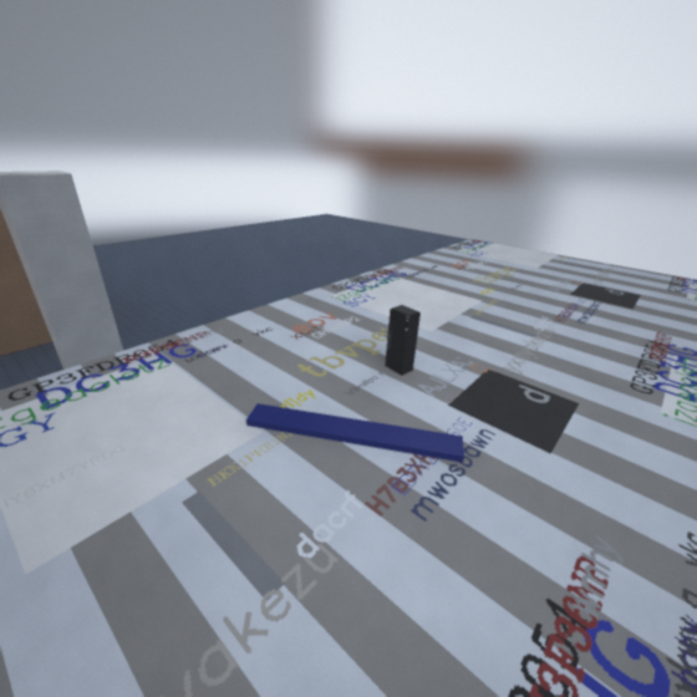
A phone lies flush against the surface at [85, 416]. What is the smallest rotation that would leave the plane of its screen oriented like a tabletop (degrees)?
About 0°
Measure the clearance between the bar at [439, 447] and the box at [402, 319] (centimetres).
About 6.9 cm
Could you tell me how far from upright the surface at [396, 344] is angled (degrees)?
About 0°
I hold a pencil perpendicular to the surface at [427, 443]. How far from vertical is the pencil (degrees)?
About 1°
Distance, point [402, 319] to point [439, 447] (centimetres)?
About 10.3 cm
